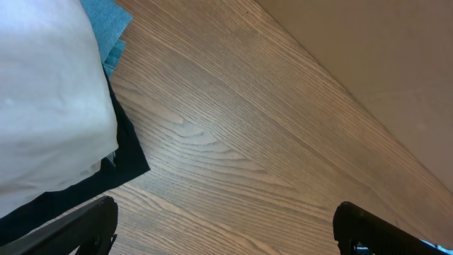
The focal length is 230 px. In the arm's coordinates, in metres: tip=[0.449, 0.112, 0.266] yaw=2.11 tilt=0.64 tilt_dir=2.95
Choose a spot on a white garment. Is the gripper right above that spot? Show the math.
White garment: at (59, 120)
Going straight down, the gripper lands at: (145, 150)
Offset right in the picture ~ -0.085 m
Offset up in the picture ~ 0.039 m
Picture right, in the arm's axes = (cos(yaw), sin(yaw)) = (cos(2.11), sin(2.11)) = (-0.513, 0.858)
Picture up, in the arm's axes = (-sin(yaw), cos(yaw)) = (-0.858, -0.513)
Move = offset right * picture right + offset up * picture up = -0.085 * (-0.513, 0.858) + 0.039 * (-0.858, -0.513) = (0.010, -0.093) m
Target = tip + move = (0.449, 0.112) + (0.010, -0.093) = (0.459, 0.019) m
Length of the move = sqrt(0.010**2 + (-0.093)**2) = 0.094 m
Lined up (within 0.02 m)? 0.094 >= 0.02, so no
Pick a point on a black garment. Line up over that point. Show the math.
Black garment: at (52, 202)
Going straight down, the gripper lands at: (145, 150)
Offset right in the picture ~ -0.105 m
Offset up in the picture ~ -0.055 m
Picture right, in the arm's axes = (cos(yaw), sin(yaw)) = (cos(2.11), sin(2.11)) = (-0.513, 0.858)
Picture up, in the arm's axes = (-sin(yaw), cos(yaw)) = (-0.858, -0.513)
Move = offset right * picture right + offset up * picture up = -0.105 * (-0.513, 0.858) + (-0.055) * (-0.858, -0.513) = (0.101, -0.062) m
Target = tip + move = (0.449, 0.112) + (0.101, -0.062) = (0.550, 0.050) m
Length of the move = sqrt(0.101**2 + (-0.062)**2) = 0.119 m
Already lined up (within 0.02 m)? 0.119 >= 0.02, so no
